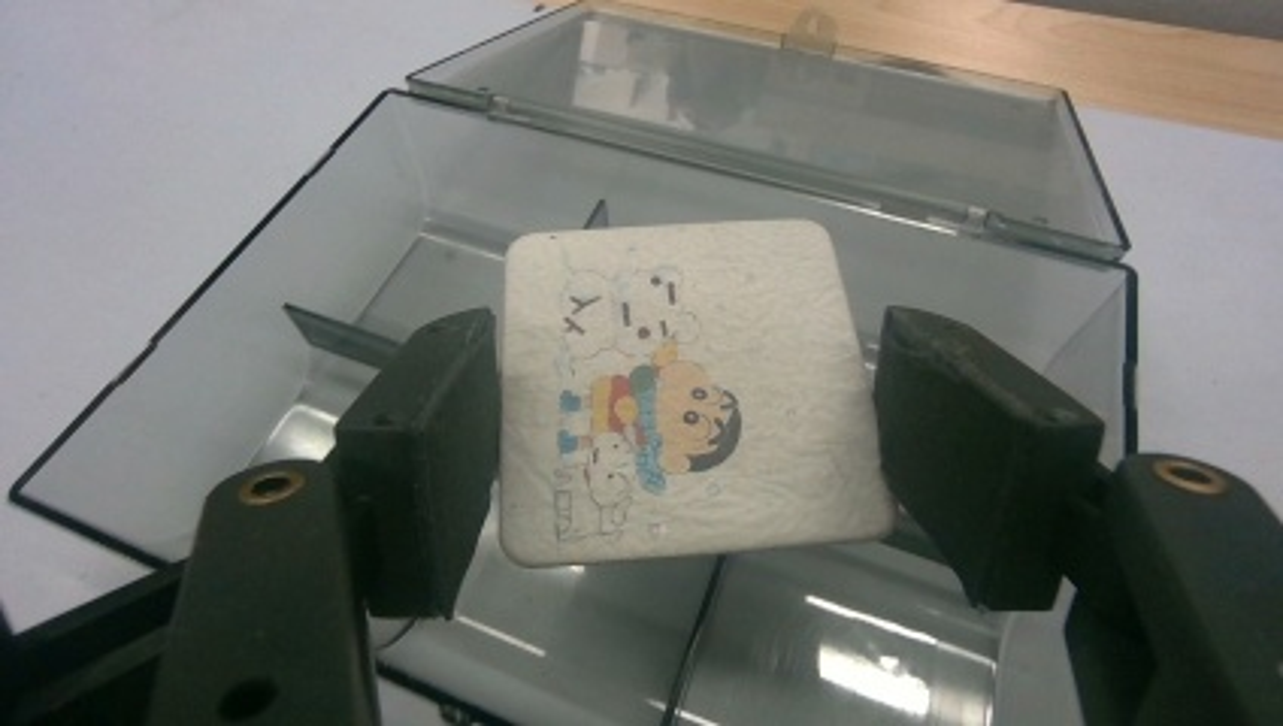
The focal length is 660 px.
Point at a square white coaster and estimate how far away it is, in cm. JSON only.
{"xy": [691, 428], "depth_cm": 8.9}
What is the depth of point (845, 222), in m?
0.156
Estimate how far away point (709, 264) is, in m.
0.100
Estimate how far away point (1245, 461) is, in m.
0.159
